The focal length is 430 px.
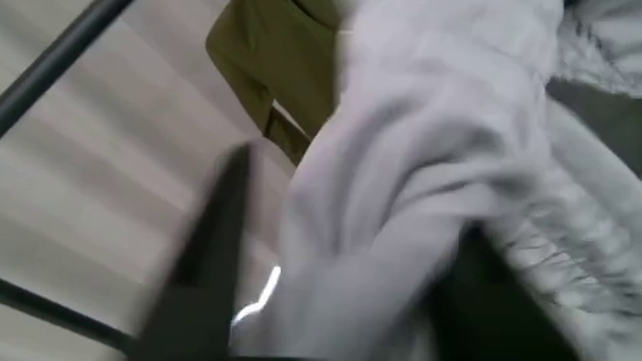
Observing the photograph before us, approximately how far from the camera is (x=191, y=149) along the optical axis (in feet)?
3.87

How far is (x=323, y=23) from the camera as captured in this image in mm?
534

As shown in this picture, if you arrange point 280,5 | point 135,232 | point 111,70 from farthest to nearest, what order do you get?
point 135,232 > point 111,70 > point 280,5

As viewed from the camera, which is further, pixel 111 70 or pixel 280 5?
pixel 111 70

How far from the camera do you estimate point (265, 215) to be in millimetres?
1350

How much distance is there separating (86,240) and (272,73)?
81.1 centimetres

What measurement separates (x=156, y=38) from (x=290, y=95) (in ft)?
1.87

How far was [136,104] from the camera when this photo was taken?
104.1 cm

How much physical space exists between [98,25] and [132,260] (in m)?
0.83

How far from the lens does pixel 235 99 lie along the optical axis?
1.19 meters

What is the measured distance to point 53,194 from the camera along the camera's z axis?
1004mm

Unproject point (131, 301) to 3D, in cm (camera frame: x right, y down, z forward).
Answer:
(-56.1, 35.7, 123.7)

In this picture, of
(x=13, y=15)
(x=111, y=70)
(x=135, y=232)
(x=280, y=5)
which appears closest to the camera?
(x=280, y=5)

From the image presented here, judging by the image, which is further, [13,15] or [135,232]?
[135,232]

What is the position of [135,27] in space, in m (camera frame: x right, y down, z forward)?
(-0.441, -0.365, 0.970)

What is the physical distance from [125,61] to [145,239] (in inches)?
19.98

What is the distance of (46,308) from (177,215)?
79.6cm

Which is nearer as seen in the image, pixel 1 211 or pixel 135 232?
pixel 1 211

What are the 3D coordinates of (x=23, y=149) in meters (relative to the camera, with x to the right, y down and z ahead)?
(-0.684, -0.070, 0.927)

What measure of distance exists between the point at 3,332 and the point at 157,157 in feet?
1.92

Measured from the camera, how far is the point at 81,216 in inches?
42.08

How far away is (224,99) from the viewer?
1.18 metres

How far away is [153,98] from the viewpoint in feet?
3.49
